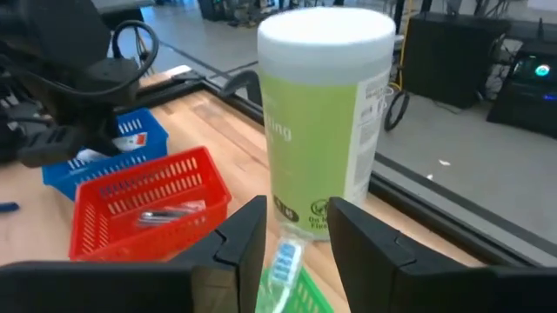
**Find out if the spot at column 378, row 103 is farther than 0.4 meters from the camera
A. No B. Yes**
A

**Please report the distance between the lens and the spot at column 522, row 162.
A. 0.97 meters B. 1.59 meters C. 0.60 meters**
B

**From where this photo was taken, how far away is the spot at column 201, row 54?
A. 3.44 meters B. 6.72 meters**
A

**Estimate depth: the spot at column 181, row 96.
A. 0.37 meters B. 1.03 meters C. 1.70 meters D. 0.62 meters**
D

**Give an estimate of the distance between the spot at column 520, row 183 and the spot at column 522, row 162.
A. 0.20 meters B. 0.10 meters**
A

